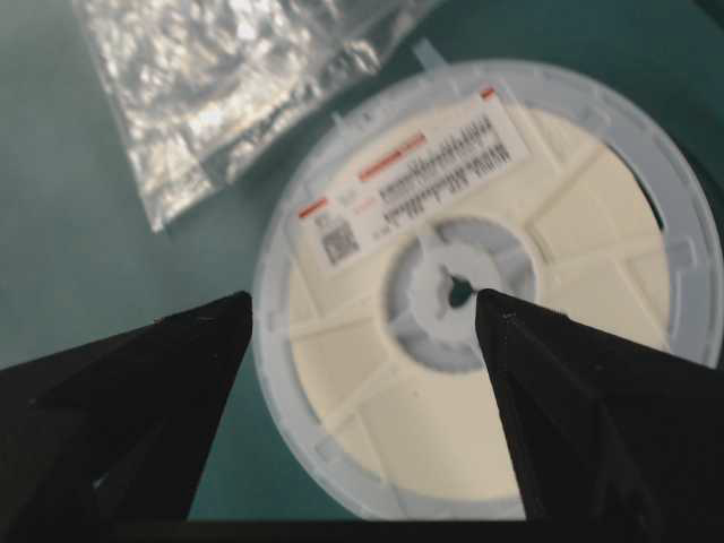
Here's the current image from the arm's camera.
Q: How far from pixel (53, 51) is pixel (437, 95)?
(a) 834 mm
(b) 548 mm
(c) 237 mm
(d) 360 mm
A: c
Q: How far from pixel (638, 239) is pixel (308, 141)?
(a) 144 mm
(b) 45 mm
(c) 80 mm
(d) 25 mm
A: a
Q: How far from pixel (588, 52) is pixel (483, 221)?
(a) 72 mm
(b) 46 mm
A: a
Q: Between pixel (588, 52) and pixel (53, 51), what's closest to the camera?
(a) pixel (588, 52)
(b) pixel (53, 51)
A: a
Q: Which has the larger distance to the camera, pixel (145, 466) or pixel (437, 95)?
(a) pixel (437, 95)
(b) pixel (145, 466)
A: a
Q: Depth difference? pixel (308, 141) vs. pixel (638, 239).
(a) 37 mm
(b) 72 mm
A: b
